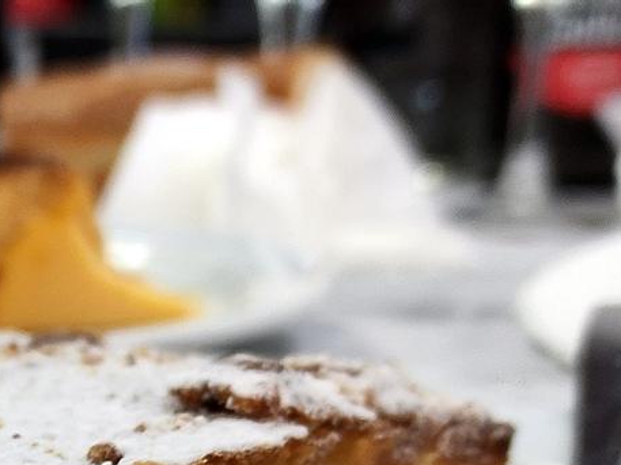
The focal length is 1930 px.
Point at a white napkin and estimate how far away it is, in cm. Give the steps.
Location: (283, 171)
Edge pixels: (122, 148), (465, 241)
Apparent size = √((465 - 122)² + (241 - 148)²) = 355 px
Real size ≈ 9.7 cm
Depth = focal length × real size / apparent size = 1930 × 9.7 / 355 = 52.7 cm
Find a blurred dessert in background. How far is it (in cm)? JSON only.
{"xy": [116, 99], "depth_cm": 58.1}
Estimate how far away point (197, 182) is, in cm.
52.2
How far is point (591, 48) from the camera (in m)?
0.593
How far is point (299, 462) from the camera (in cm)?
24.0
